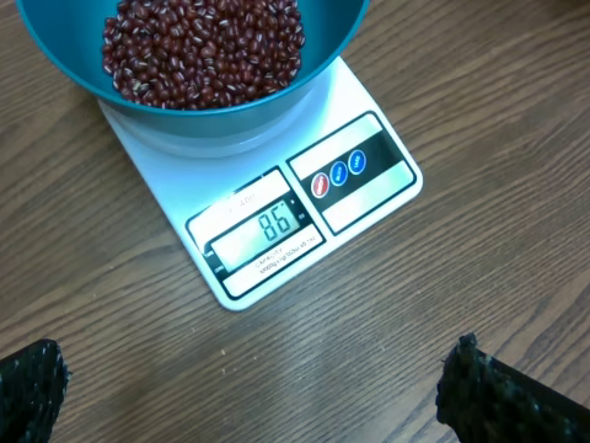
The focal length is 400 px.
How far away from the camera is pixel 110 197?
0.250 metres

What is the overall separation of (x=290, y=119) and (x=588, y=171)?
0.214 m

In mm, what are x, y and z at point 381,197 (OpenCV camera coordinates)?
(53, -15, 255)

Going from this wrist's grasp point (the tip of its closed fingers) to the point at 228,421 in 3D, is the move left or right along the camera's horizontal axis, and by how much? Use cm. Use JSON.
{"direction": "left", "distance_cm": 3.0}

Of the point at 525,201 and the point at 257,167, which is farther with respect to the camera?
the point at 525,201

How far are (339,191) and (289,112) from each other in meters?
0.057

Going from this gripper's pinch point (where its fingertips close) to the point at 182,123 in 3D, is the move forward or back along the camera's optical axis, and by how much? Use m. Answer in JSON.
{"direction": "forward", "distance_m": 0.082}

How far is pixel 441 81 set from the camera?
29.8 centimetres

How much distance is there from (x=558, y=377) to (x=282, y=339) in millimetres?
173

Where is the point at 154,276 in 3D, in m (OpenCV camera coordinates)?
(-0.088, 0.034, 0.242)

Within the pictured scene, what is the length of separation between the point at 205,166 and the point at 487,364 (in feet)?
0.631

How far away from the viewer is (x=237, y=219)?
23.8cm

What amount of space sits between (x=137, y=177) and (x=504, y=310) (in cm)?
25.2

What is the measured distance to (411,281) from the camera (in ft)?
0.857

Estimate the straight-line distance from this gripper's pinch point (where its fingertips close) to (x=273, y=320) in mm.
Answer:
153

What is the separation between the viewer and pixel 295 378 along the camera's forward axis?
239 millimetres

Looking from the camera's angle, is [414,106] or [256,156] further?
[414,106]

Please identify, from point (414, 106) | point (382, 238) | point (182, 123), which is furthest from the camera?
point (414, 106)

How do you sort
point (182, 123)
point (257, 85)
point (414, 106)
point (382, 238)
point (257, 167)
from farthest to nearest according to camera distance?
1. point (414, 106)
2. point (382, 238)
3. point (257, 167)
4. point (257, 85)
5. point (182, 123)

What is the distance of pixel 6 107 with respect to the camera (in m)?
0.256

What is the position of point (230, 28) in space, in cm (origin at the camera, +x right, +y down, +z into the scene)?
(-3.7, -11.0, 22.6)

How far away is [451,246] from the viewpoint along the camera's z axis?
27.0 cm

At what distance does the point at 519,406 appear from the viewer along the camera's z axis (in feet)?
0.245

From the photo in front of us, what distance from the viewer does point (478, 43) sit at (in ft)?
1.016

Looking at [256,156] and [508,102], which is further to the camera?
[508,102]

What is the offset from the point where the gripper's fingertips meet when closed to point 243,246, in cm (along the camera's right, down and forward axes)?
(-2.2, -1.9, 14.2)

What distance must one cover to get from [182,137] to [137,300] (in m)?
0.105
